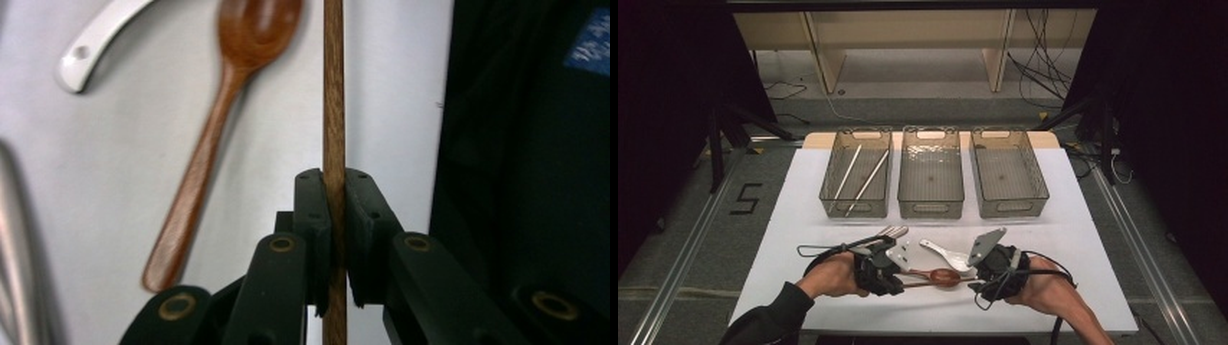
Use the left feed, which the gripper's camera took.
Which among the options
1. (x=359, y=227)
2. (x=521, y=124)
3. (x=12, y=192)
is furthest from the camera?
(x=521, y=124)

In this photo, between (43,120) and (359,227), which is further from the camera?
(43,120)

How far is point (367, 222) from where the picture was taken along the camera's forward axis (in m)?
0.08

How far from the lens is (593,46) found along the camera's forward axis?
0.20 meters

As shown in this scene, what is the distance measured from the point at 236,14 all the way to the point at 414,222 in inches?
5.44

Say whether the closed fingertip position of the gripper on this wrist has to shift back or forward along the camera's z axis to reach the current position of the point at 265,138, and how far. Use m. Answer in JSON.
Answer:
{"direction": "forward", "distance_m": 0.051}

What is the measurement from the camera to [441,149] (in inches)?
8.68

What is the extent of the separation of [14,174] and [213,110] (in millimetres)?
103

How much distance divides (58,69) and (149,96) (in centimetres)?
4.8

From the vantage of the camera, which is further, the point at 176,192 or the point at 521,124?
the point at 521,124

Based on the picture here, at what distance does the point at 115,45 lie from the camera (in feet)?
0.54

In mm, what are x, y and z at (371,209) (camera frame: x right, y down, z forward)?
(18, 9, 82)

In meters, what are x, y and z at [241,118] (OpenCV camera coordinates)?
(-0.033, -0.029, 0.164)

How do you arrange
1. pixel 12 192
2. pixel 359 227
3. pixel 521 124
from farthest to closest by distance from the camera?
1. pixel 521 124
2. pixel 12 192
3. pixel 359 227

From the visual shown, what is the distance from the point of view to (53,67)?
0.526ft

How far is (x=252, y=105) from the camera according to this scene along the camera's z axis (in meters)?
0.17

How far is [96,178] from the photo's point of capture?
157 mm

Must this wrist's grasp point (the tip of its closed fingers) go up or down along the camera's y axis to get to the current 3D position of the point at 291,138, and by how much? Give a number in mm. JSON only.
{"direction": "up", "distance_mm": 26}

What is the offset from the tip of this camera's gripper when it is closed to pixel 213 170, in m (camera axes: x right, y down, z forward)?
(-0.056, -0.009, 0.047)

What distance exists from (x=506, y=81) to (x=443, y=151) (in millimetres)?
67

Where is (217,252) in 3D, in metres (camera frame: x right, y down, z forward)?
(-0.044, 0.040, 0.158)

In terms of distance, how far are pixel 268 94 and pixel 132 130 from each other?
72 millimetres

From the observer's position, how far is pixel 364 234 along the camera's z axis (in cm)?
7.7

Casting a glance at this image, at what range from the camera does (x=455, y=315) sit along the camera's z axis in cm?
5.0

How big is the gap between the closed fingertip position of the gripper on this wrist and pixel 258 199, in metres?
0.06

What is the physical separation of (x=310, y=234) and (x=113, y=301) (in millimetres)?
130

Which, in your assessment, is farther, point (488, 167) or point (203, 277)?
point (488, 167)
